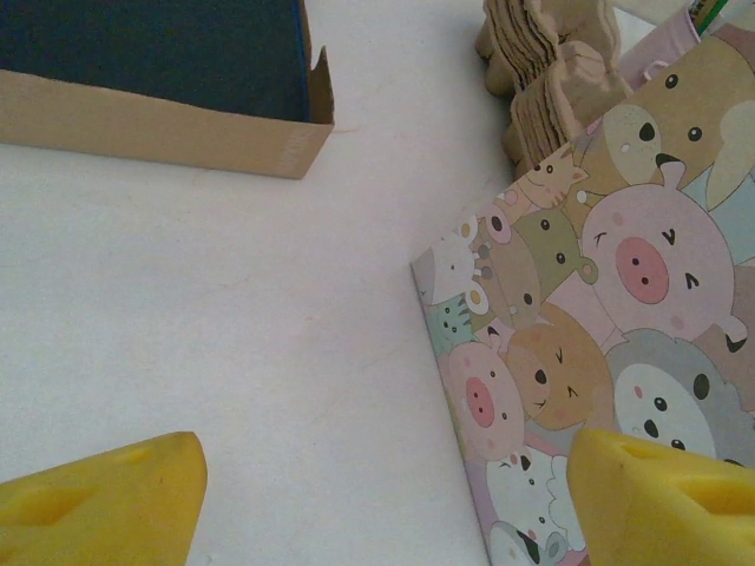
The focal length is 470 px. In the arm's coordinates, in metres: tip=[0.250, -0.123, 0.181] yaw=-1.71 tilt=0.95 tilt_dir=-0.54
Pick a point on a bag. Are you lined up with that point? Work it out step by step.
Bag: pixel (590, 330)
Spot straight below the gripper: (228, 468)
Error right in the picture ≈ 0.126 m
Error up in the picture ≈ 0.054 m
Picture right, in the arm's axes = (cos(yaw), sin(yaw)) = (cos(-1.71), sin(-1.71)) = (-0.139, -0.990)
Picture up, in the arm's axes = (-sin(yaw), cos(yaw)) = (0.990, -0.139)
Move = error right · picture right + error up · picture up = 0.126 · (-0.139, -0.990) + 0.054 · (0.990, -0.139) = (0.036, -0.132) m
New position = tip + move = (0.250, -0.123) + (0.036, -0.132) = (0.286, -0.255) m
Length of the move = √(0.036² + (-0.132)²) = 0.137 m
Lined up (within 0.02 m)? 0.137 ≥ 0.02, so no
